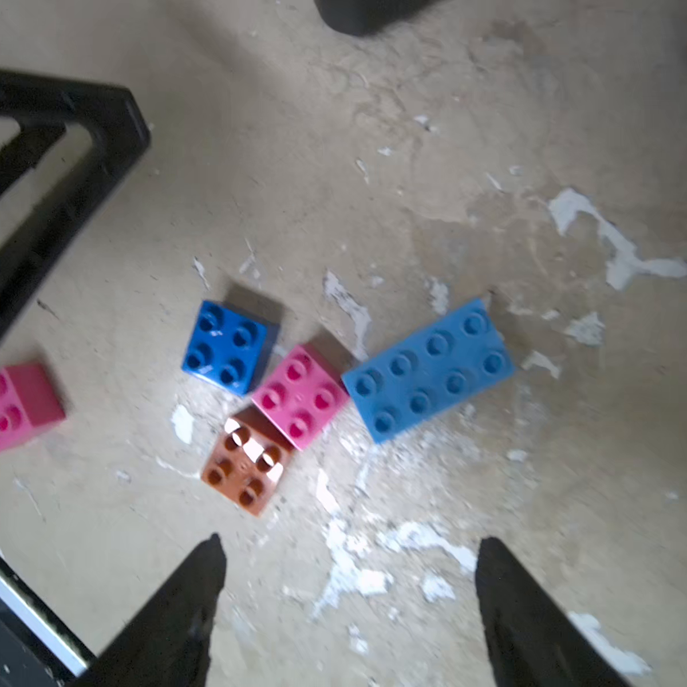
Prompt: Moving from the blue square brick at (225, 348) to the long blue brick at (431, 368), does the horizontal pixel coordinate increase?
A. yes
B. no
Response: A

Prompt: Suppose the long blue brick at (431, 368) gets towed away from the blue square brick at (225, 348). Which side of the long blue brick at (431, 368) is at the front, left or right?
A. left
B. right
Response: B

